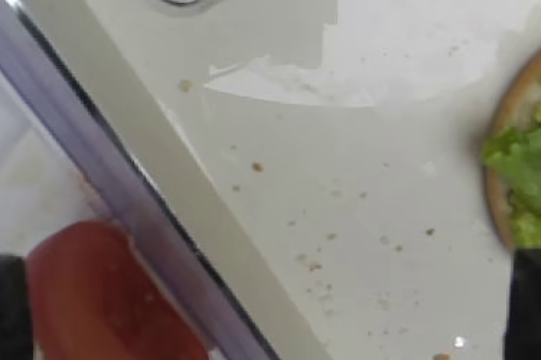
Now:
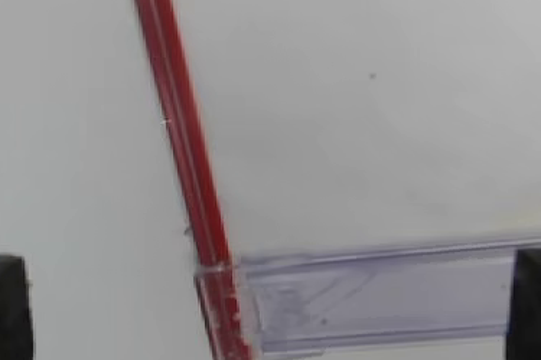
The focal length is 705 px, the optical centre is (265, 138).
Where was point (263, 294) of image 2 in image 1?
out of view
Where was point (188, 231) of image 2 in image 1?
out of view
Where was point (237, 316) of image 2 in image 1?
out of view
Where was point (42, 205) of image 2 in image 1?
out of view
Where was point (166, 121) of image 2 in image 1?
out of view
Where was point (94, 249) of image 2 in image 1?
out of view
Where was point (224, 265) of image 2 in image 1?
out of view
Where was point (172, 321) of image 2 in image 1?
out of view
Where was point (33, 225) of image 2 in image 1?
out of view
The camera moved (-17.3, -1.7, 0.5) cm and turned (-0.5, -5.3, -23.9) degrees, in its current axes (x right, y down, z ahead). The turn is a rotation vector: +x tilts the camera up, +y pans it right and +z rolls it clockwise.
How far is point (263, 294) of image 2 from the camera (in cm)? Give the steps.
Match in image 1: out of view, so can't triangulate
Depth by eye ≈ 23.6 cm
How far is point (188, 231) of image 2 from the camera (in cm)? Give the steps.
Match in image 1: out of view, so can't triangulate
Depth by eye ≈ 23.0 cm
